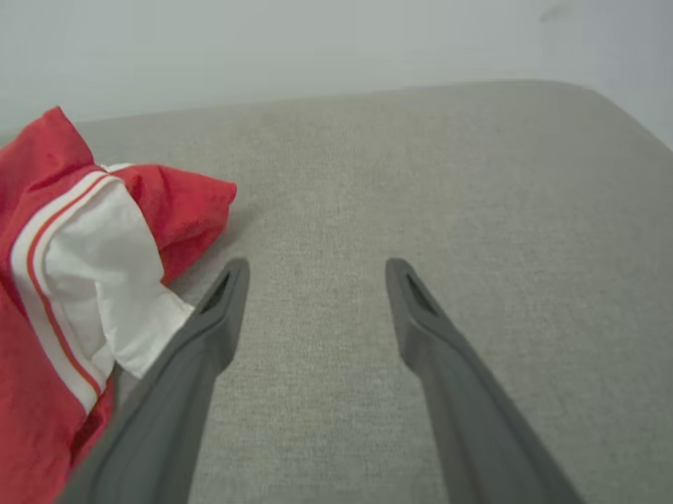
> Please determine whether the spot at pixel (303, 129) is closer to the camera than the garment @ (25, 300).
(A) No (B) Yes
A
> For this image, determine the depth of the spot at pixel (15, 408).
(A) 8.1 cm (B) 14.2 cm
B
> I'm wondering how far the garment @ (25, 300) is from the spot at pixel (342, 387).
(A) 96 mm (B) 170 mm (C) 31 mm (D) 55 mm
B
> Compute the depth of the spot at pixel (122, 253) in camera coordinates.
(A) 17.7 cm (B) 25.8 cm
A
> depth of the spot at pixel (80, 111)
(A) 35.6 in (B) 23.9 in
B
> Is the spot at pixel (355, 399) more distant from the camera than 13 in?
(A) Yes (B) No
B
